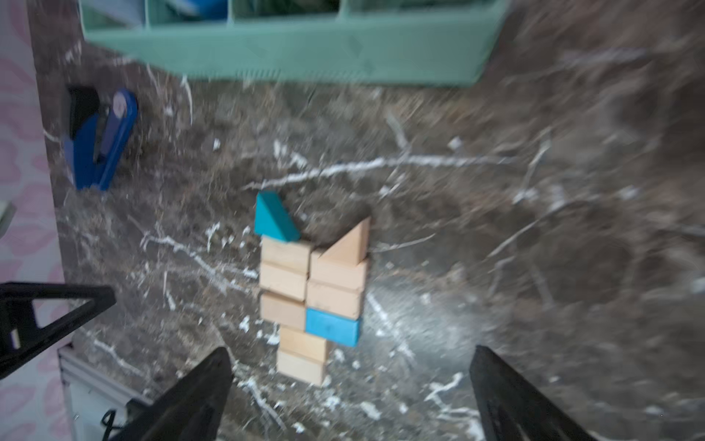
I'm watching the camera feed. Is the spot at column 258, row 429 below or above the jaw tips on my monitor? Below.
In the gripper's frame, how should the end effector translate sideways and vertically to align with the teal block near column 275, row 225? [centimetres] 8 centimetres left / 3 centimetres down.
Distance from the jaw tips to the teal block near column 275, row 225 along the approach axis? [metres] 0.16 metres.
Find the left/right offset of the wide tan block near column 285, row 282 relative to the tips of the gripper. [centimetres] 7 centimetres left.
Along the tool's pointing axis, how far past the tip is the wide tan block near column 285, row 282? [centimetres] 16 centimetres.
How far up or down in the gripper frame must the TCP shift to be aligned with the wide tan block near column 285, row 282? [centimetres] 9 centimetres down.
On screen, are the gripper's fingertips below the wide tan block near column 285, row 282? Yes.
